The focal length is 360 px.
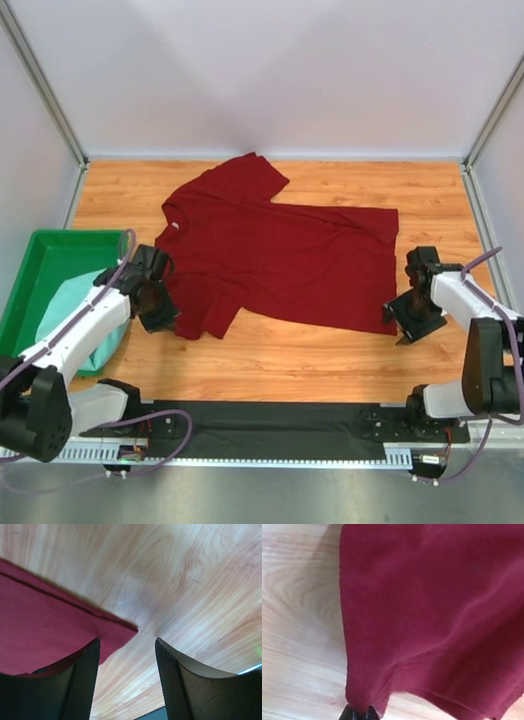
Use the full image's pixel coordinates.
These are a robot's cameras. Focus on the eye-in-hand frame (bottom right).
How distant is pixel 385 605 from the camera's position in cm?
16.8

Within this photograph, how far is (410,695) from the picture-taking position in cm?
20.9

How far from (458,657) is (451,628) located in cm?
2.7

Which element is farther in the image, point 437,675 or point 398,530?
point 437,675

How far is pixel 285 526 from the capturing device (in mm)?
148

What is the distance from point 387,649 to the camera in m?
0.168

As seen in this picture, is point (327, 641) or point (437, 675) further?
point (437, 675)

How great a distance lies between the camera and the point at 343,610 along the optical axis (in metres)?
0.165

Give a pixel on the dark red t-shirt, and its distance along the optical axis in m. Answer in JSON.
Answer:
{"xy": [494, 582], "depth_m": 0.170}

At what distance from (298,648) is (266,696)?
35 mm

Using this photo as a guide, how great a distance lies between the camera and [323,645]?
0.179 metres

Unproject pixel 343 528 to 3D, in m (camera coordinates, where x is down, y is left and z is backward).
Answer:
(-0.038, 0.020, -0.151)

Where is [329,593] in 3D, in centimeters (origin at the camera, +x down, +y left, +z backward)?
(-1.3, 2.9, -16.7)

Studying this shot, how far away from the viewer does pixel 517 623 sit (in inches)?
7.44

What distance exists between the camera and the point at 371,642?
168 mm

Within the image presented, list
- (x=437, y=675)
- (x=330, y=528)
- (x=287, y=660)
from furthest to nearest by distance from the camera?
1. (x=437, y=675)
2. (x=287, y=660)
3. (x=330, y=528)

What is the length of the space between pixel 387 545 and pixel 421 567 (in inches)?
0.77

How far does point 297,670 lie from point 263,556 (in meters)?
0.062
